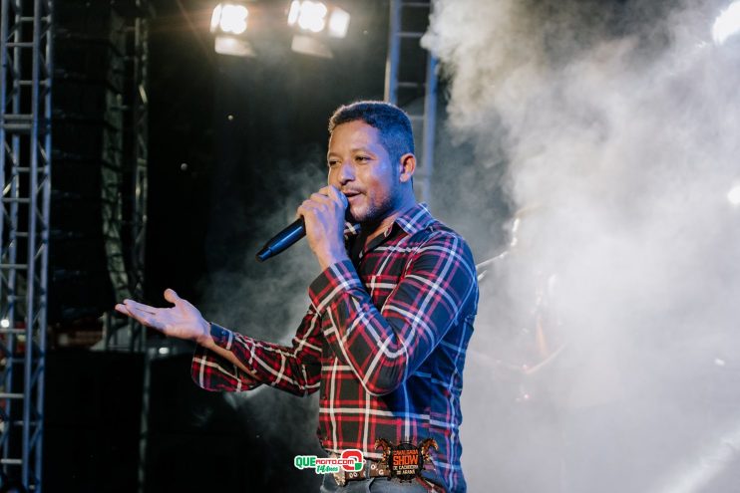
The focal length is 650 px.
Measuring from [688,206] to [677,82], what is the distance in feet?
2.87

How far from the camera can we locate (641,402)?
4660 mm

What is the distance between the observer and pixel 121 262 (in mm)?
5246

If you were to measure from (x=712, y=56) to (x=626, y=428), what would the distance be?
8.62 ft

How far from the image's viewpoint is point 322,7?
4.70m

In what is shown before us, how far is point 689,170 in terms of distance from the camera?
457 centimetres

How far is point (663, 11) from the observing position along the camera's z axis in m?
4.45

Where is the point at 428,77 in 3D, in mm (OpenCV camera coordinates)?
(372, -1081, 4145)

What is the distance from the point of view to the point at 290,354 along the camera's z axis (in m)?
1.81

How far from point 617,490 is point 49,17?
495 centimetres

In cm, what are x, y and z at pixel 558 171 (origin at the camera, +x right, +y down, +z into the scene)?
(141, -56, 486)

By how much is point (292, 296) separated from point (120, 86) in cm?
222

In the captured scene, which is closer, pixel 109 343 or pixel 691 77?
pixel 691 77

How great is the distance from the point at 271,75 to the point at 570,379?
3176 millimetres

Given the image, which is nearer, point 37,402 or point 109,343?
point 37,402

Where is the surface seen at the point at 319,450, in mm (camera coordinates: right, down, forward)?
(-356, 1445, 4594)

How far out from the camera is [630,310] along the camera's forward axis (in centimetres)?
487

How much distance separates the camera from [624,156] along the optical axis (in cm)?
473

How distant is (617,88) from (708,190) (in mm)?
962

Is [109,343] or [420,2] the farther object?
[109,343]

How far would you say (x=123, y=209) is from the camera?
18.9ft
